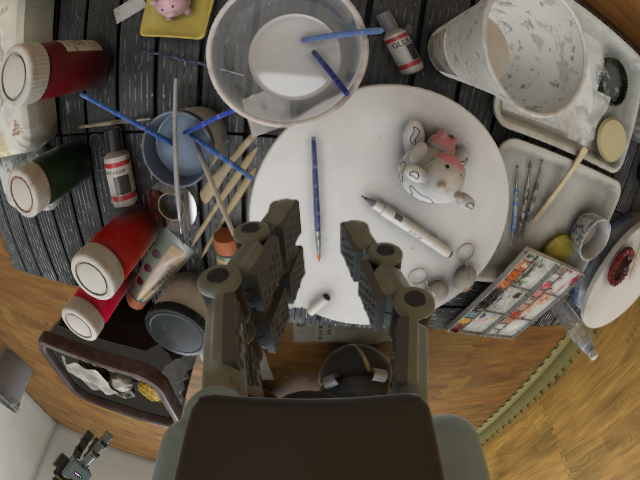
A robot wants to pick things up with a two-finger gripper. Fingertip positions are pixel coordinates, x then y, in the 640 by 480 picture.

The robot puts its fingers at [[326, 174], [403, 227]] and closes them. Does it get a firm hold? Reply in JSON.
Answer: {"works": false, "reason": "misses"}

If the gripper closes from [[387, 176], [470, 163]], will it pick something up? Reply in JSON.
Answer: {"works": true}

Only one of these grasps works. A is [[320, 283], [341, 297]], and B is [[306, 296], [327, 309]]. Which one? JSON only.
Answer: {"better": "B", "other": "slips"}

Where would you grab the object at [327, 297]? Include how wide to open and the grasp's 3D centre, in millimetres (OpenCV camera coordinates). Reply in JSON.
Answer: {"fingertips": [[307, 295], [328, 308]], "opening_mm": 33, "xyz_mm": [-2, 75, 358]}

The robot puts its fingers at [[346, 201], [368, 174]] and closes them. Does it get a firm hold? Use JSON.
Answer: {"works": false, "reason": "misses"}

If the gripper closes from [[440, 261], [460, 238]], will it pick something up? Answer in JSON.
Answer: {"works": false, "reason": "off_balance"}

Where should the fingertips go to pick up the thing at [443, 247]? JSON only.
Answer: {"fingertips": [[399, 237], [419, 213]]}

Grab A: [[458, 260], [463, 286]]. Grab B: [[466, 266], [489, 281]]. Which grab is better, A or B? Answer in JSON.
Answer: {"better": "A", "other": "finger_hits_object"}

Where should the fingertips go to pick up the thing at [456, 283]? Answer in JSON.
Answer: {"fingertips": [[458, 294], [468, 251]]}

